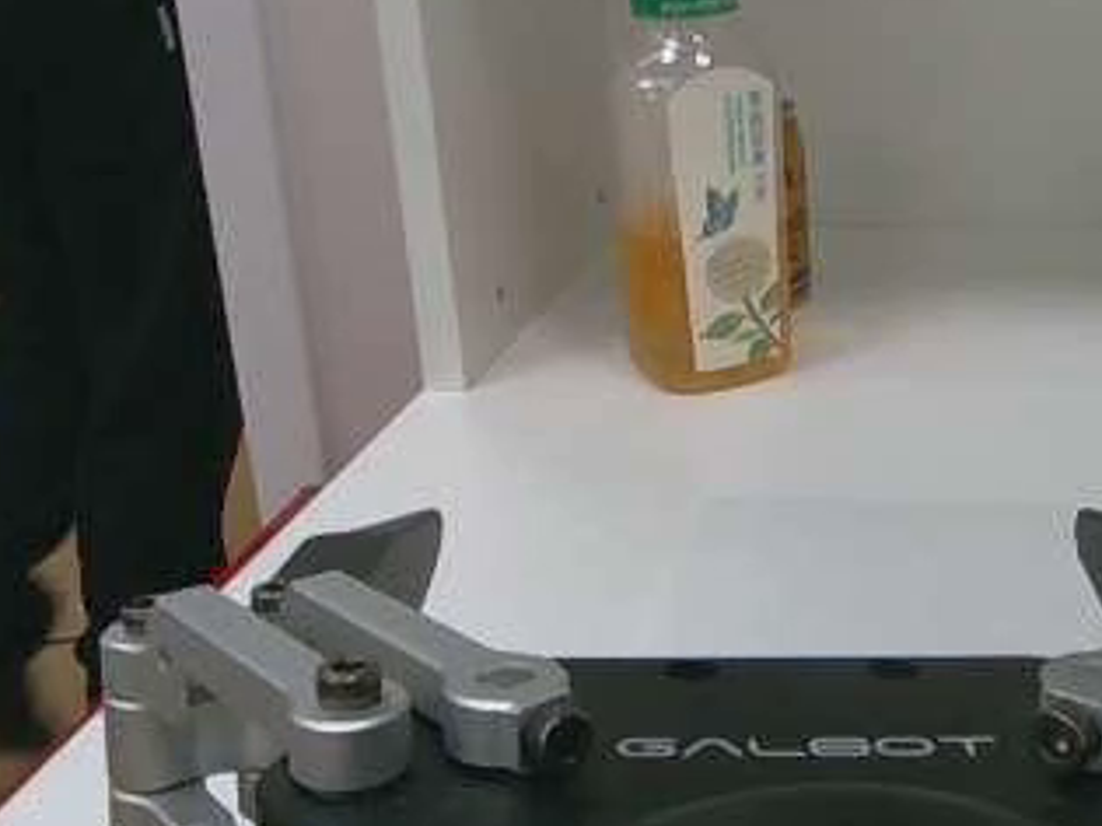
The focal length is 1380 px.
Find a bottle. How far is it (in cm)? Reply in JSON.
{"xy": [697, 99], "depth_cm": 51.4}
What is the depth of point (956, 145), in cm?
73.1
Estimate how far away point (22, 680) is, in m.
1.693
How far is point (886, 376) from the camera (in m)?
0.556
